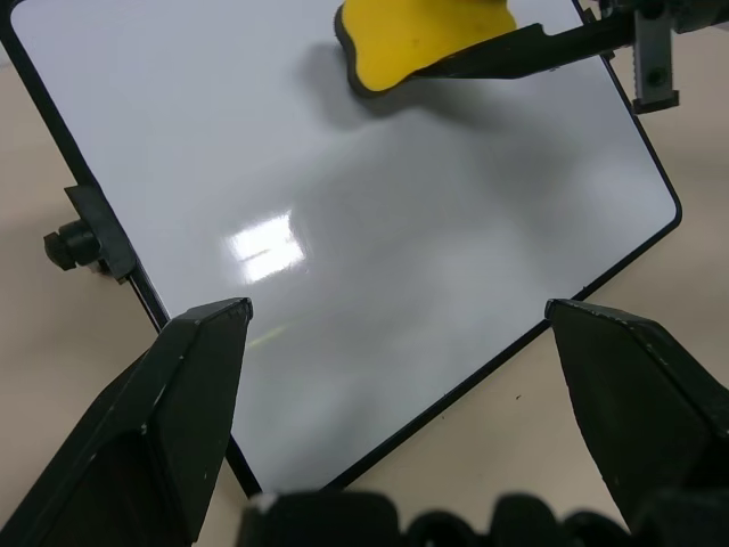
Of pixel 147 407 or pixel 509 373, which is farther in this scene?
pixel 509 373

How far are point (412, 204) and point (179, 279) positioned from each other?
97 millimetres

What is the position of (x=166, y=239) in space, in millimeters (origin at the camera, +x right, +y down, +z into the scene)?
(-66, -12, 150)

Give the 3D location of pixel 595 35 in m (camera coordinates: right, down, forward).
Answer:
(0.082, -0.085, 0.157)

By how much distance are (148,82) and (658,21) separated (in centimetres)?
17.4

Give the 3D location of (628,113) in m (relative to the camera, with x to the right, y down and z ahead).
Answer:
(0.157, -0.097, 0.265)

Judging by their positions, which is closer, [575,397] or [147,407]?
[147,407]

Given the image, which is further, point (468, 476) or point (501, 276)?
point (501, 276)

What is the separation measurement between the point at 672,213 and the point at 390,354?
20.4 centimetres

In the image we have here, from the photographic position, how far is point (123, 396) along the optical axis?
0.063m

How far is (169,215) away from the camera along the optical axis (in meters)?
0.152

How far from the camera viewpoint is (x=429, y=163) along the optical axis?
19.8 centimetres

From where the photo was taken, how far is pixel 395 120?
7.68 inches

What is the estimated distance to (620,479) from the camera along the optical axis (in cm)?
7.6

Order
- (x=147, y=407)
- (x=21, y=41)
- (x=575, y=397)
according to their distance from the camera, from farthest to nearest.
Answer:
(x=21, y=41) > (x=575, y=397) > (x=147, y=407)

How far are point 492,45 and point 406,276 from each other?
3.62 inches

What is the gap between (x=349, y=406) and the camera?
16.3cm

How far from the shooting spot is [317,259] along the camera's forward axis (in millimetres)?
169

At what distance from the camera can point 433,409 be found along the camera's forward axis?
0.176 metres

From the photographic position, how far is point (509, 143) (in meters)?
0.218

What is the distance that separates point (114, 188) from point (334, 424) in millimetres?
109

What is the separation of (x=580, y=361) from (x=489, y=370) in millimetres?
100

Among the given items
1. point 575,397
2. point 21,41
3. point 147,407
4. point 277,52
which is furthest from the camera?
point 277,52
